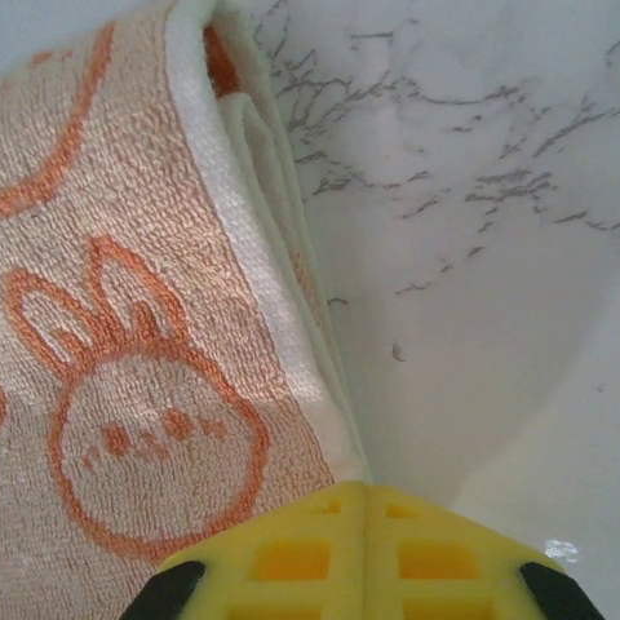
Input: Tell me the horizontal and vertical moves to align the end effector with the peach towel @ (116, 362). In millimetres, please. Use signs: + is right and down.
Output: [-49, -22]
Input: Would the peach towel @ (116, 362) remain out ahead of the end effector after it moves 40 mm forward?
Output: no
